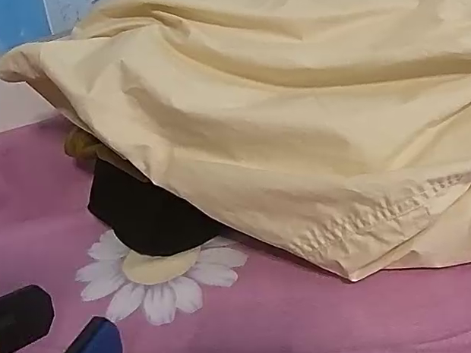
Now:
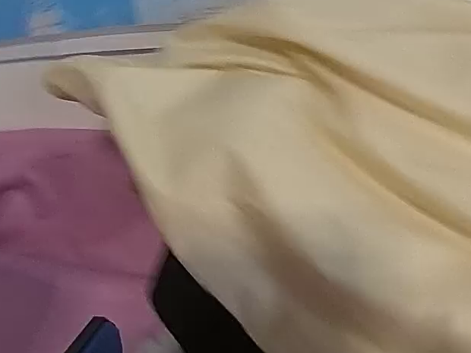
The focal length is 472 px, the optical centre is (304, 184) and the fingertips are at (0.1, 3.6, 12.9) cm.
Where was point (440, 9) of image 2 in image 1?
out of view
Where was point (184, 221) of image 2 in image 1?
[95, 112]
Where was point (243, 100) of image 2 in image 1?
[124, 42]
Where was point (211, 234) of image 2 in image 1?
[112, 115]
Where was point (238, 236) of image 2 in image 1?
[128, 111]
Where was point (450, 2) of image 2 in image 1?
out of view
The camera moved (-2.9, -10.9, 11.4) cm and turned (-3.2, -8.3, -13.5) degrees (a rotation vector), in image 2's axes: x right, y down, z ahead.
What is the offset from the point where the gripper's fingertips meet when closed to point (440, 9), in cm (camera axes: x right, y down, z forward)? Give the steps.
In image 1: out of view, so can't triangulate
Depth by eye ≈ 30.6 cm
Right of the camera ≈ 9.5 cm
Down from the camera ≈ -12.3 cm
From the fingertips = (right, down, depth) - fingertips = (9.5, -12.3, 30.6) - (0.1, 3.6, 12.9) = (9.4, -15.9, 17.7) cm
If I closed now, would that point be between the fingertips? no
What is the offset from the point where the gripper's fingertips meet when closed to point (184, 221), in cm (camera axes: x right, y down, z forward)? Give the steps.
In image 1: (95, 112)
Lens distortion: too large to triangulate
Depth by eye ≈ 19.5 cm
Right of the camera ≈ -5.1 cm
Down from the camera ≈ 1.6 cm
From the fingertips = (right, down, depth) - fingertips = (-5.1, 1.6, 19.5) - (0.1, 3.6, 12.9) = (-5.2, -2.0, 6.6) cm
If I closed now, would that point be between the fingertips? no
